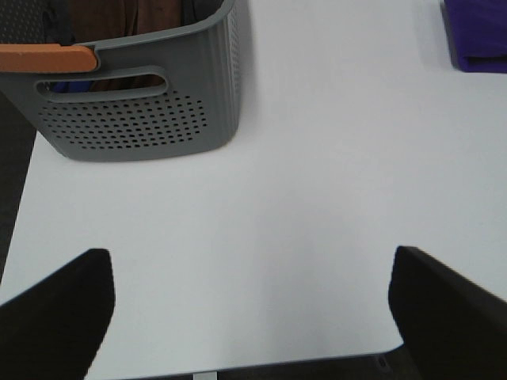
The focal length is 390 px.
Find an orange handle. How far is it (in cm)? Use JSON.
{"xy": [27, 57], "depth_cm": 31.4}
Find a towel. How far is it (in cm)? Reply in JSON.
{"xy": [478, 21], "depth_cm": 56.9}
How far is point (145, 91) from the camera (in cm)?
36.8
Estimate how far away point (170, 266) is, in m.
0.414
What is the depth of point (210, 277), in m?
0.406
